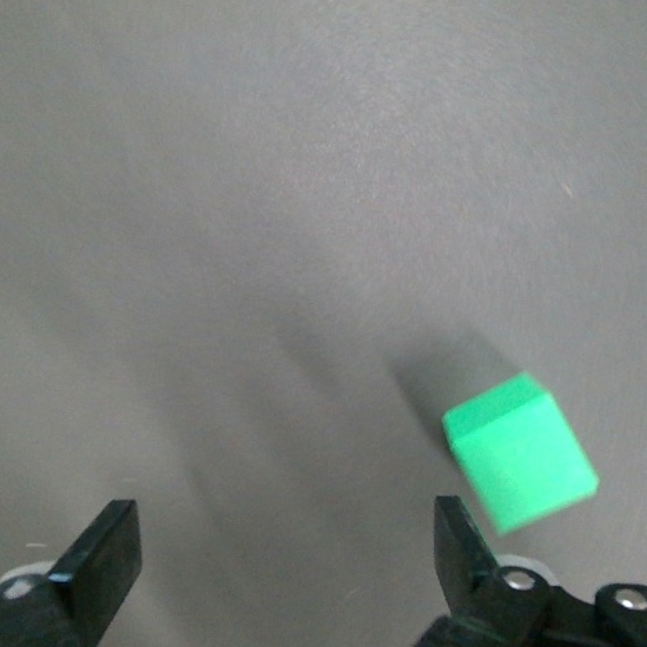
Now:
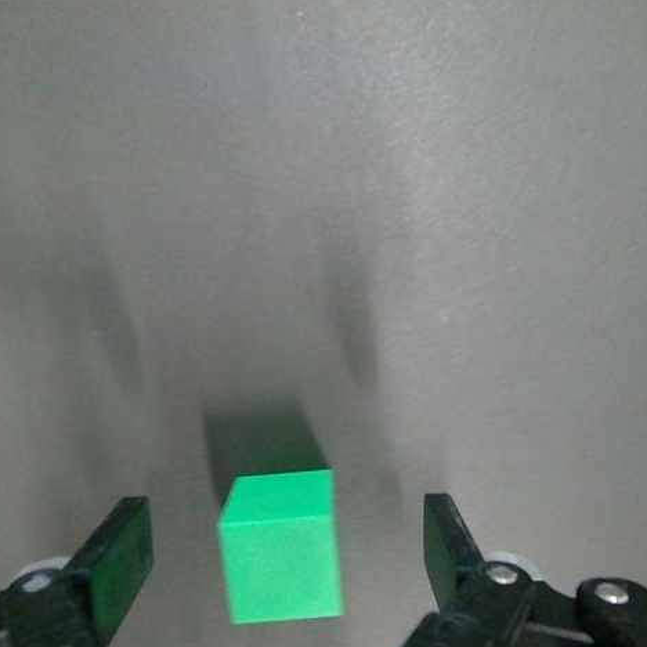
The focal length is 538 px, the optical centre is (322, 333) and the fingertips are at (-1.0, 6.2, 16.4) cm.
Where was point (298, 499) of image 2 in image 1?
[512, 397]
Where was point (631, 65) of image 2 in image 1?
out of view
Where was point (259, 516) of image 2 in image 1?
[486, 421]
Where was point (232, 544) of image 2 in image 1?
[475, 451]
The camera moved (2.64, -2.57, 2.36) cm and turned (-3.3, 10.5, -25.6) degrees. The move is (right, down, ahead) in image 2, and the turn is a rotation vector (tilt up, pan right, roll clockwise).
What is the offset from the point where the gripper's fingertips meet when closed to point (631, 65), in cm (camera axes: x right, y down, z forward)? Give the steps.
Match in image 1: out of view, so can't triangulate
Depth ≈ 16.4 cm
Right of the camera ≈ 9.5 cm
Down from the camera ≈ -8.3 cm
Offset = (right, down, depth) - fingertips = (9.5, -8.3, 16.4) - (-1.0, 6.2, 16.4) = (10.5, -14.5, 0.0) cm
Would closing now pinch that exact spot? no
